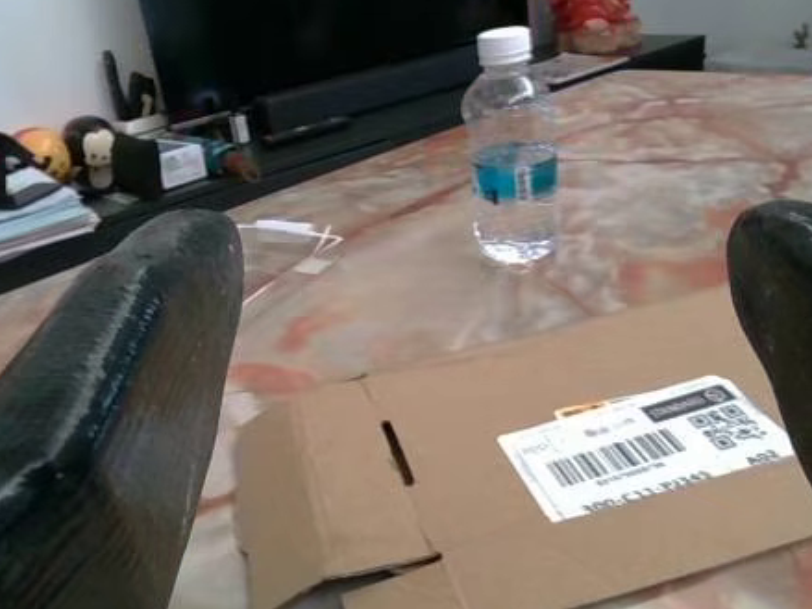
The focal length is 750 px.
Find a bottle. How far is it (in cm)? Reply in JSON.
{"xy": [507, 111], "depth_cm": 41.1}
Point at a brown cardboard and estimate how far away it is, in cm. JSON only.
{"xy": [326, 504], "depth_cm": 25.9}
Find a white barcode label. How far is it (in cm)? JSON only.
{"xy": [635, 448], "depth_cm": 26.8}
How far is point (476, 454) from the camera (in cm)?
27.6
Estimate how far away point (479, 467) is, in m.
0.27
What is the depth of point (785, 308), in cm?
8.6
